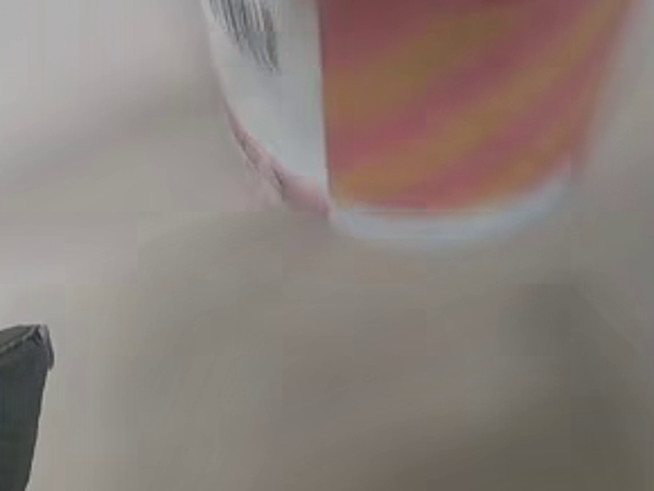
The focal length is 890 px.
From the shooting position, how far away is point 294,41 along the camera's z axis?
11.4cm

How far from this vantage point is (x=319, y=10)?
10.8cm

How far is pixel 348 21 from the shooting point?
108 millimetres

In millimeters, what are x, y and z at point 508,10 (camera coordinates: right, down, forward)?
(21, -27, 105)

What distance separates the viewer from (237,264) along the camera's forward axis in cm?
15.7

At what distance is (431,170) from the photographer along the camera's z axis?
0.13 metres

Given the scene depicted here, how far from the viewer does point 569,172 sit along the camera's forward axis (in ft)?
0.50

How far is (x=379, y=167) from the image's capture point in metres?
0.13

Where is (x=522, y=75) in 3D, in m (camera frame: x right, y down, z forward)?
(0.025, -0.021, 0.116)

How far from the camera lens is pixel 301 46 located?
11.4 centimetres

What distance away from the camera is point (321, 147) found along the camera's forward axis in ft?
0.44
